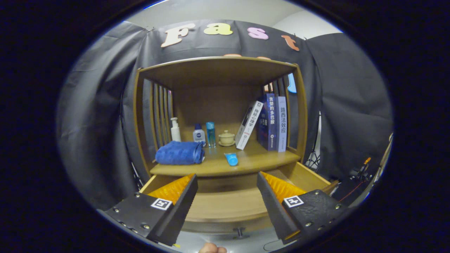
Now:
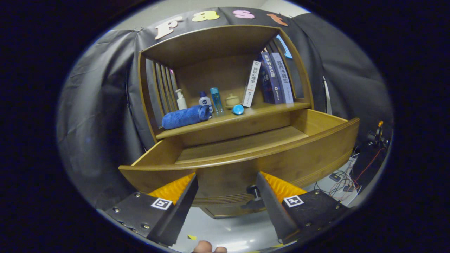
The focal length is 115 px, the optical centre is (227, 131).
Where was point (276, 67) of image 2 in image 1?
[278, 114]
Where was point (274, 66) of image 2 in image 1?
[276, 111]
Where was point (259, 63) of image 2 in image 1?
[261, 104]
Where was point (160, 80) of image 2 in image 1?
[156, 103]
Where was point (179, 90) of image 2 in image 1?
[175, 119]
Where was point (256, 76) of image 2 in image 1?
[255, 119]
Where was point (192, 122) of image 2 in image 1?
[186, 163]
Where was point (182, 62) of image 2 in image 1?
[182, 85]
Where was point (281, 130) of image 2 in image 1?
[268, 173]
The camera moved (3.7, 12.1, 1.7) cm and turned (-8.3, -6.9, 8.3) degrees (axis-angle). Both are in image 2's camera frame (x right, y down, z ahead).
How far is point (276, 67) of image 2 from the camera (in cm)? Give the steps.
In image 1: (278, 114)
Lens distortion: too large to triangulate
Depth ≈ 35.2 cm
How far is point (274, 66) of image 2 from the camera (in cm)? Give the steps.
In image 1: (276, 111)
Lens distortion: too large to triangulate
Depth ≈ 36.7 cm
